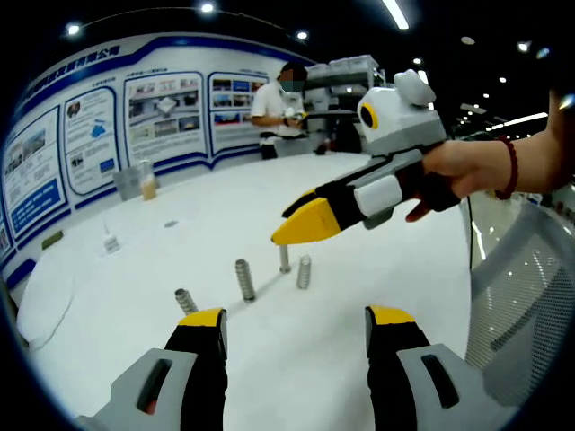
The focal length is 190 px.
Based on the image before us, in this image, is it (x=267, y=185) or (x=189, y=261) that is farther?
(x=267, y=185)

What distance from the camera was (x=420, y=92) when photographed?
10.5 cm

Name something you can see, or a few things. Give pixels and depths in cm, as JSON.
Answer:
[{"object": "bare metal pin", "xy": [285, 259], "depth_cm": 25.2}]

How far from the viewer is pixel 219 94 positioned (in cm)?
186.1

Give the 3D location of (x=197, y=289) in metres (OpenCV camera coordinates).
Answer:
(-0.131, 0.096, 0.227)

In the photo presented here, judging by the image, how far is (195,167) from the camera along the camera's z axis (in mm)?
2001

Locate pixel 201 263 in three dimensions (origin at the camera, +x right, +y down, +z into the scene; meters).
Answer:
(-0.148, 0.071, 0.281)

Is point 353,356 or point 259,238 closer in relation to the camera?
point 353,356

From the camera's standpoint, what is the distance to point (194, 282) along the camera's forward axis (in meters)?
0.240

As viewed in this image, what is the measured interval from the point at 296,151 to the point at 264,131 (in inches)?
13.40

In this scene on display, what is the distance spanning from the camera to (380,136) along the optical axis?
15.2 centimetres

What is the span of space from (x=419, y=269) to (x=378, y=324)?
0.706ft

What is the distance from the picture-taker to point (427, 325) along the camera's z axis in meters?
0.150

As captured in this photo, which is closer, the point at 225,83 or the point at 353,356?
the point at 353,356

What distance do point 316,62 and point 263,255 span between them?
4.088 m

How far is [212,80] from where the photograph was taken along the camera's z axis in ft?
5.601

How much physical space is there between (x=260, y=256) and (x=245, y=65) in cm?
277.3

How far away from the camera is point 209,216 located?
45.2cm
